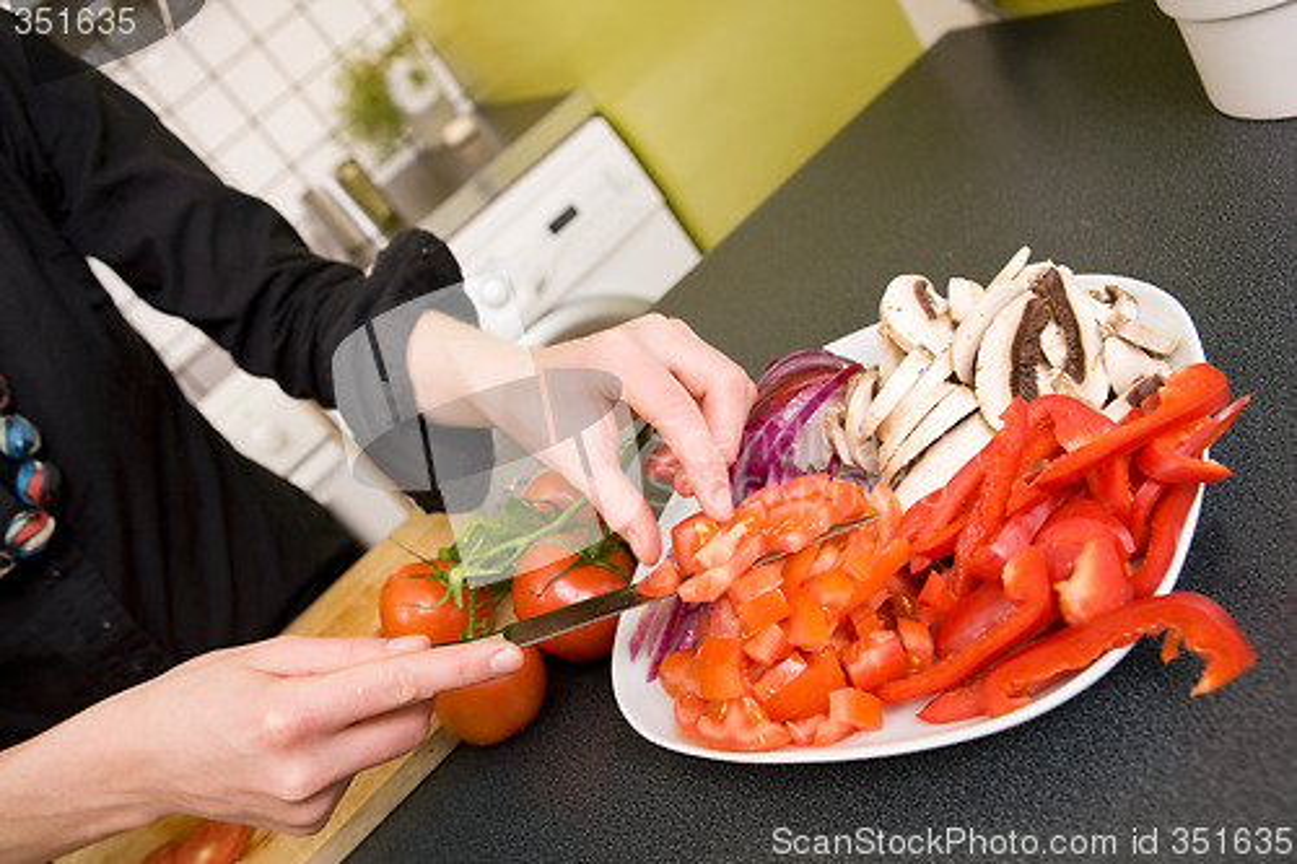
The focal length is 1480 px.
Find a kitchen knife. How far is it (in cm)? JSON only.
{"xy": [621, 600], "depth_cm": 68.8}
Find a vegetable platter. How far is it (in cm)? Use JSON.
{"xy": [898, 712], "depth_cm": 64.5}
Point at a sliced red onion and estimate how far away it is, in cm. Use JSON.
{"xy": [789, 419], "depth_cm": 76.3}
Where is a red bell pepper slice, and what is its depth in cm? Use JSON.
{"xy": [1116, 634], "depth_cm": 57.6}
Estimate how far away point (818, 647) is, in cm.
64.9
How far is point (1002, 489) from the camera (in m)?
0.633
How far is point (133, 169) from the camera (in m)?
0.973
